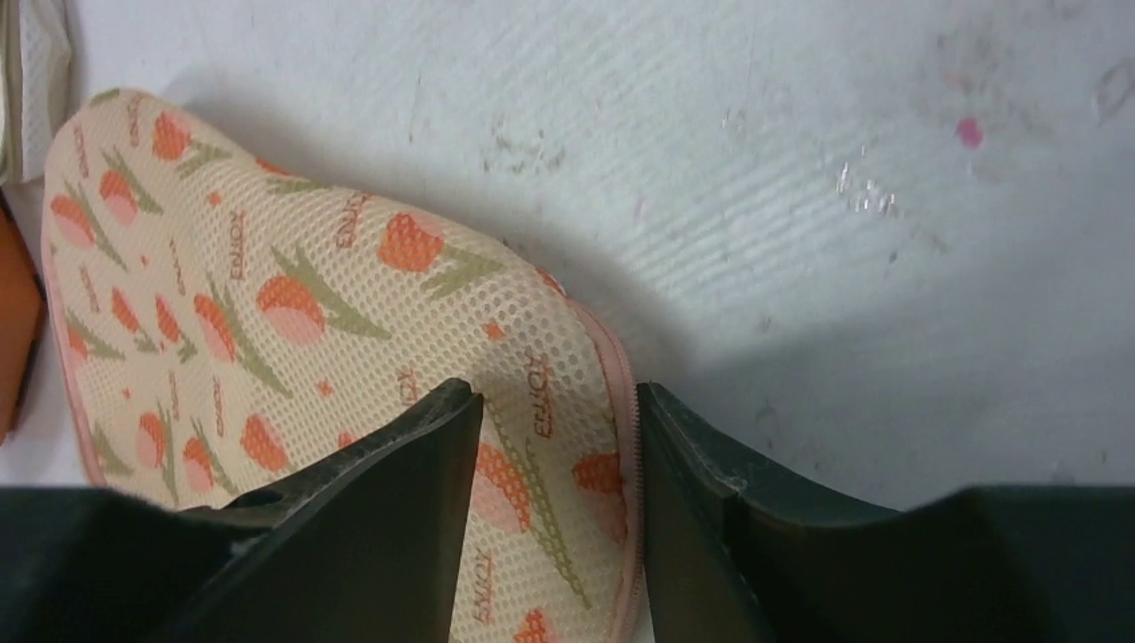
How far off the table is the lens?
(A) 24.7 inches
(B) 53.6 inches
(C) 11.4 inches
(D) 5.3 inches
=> D
